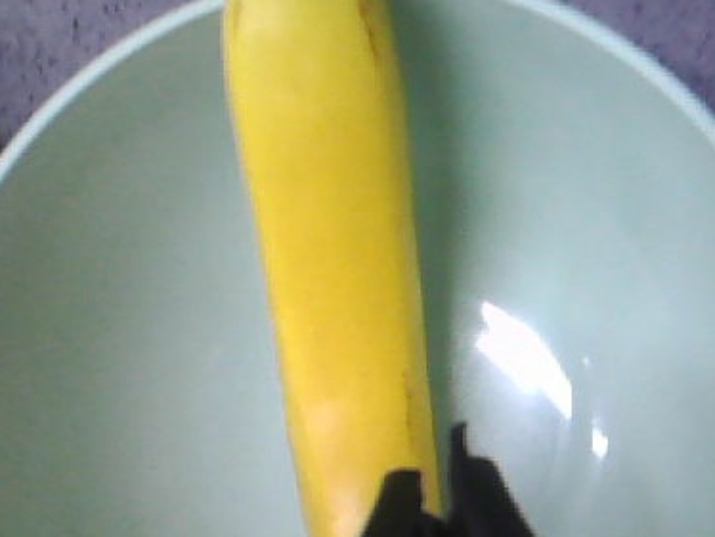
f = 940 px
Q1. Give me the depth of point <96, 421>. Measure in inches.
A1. Roughly 10.2 in.

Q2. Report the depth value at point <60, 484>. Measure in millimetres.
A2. 247 mm.

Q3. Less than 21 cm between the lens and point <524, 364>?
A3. Nope.

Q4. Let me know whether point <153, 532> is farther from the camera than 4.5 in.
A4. Yep.

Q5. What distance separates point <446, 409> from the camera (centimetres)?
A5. Point <446, 409> sits about 28.1 cm away.

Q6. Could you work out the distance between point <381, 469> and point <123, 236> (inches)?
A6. Just about 3.6 in.

